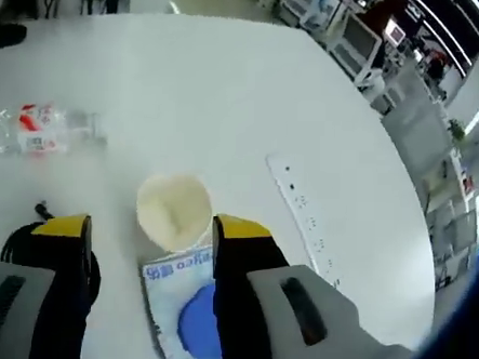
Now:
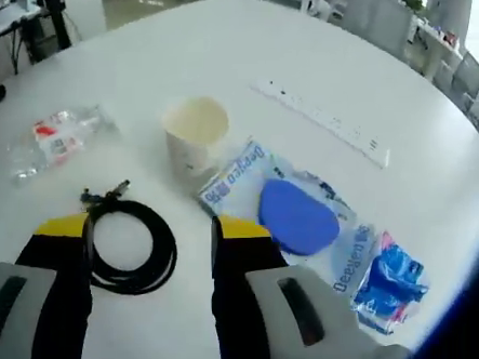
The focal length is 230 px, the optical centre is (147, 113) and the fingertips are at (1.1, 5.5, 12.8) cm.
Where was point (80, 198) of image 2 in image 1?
[36, 208]
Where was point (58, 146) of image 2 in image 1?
[36, 144]
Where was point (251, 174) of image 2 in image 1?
[200, 270]
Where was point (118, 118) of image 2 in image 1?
[112, 134]
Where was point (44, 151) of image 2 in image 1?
[20, 143]
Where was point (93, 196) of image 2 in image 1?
[48, 212]
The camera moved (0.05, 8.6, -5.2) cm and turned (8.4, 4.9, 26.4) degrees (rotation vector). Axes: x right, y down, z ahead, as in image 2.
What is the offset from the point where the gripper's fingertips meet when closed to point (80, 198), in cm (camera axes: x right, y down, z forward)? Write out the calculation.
In image 1: (36, 208)
Lens distortion: too large to triangulate
Depth ≈ 24.7 cm
Right of the camera ≈ -7.8 cm
Down from the camera ≈ 10.0 cm
Offset = (right, down, depth) − fingertips = (-7.8, 10.0, 24.7) − (1.1, 5.5, 12.8) = (-8.9, 4.5, 11.9) cm
Between the fingers? no
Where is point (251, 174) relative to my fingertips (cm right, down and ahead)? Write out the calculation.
In image 1: (200, 270)
Lens distortion: too large to triangulate
Depth ≈ 23.8 cm
Right of the camera ≈ 11.9 cm
Down from the camera ≈ 7.1 cm
Offset = (right, down, depth) − fingertips = (11.9, 7.1, 23.8) − (1.1, 5.5, 12.8) = (10.8, 1.6, 11.0) cm
Between the fingers? no
